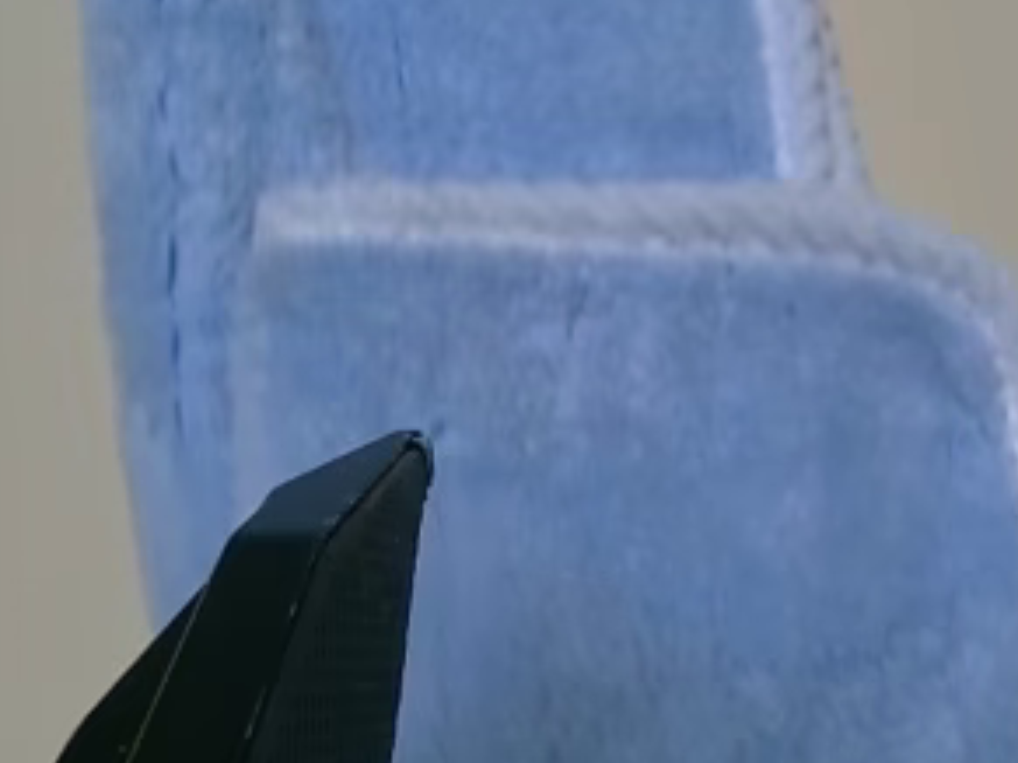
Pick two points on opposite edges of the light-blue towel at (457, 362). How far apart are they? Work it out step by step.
True size ≈ 13.5 cm
Edge pixels: (124, 427), (979, 262)
Size in the image = √((979 - 124)² + (427 - 262)²) = 871 px
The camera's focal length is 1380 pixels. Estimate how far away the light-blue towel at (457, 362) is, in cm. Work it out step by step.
Distance from the camera = focal length × true size / size in the image = 1380 × 13.5 / 871 = 21.4 cm
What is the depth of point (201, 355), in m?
0.205
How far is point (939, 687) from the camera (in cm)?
21.2
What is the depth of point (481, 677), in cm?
20.2
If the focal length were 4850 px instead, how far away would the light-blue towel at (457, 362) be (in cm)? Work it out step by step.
Distance from the camera = focal length × true size / size in the image = 4850 × 13.5 / 871 = 75.2 cm
